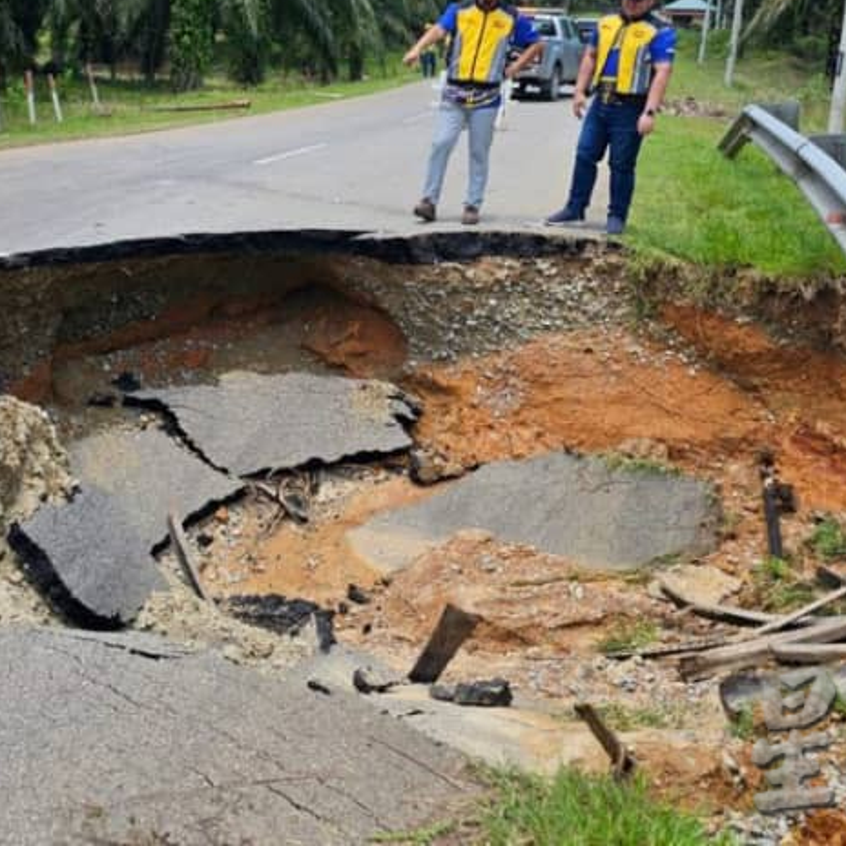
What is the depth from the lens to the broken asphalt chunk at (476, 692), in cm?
372.9
